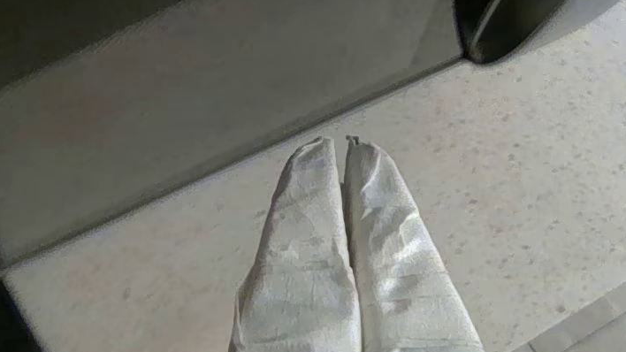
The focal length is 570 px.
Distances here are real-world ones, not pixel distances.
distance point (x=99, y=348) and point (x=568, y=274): 285 mm
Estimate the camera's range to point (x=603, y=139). 341 mm
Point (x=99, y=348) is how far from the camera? 336 mm
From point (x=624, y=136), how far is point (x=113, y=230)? 312 mm
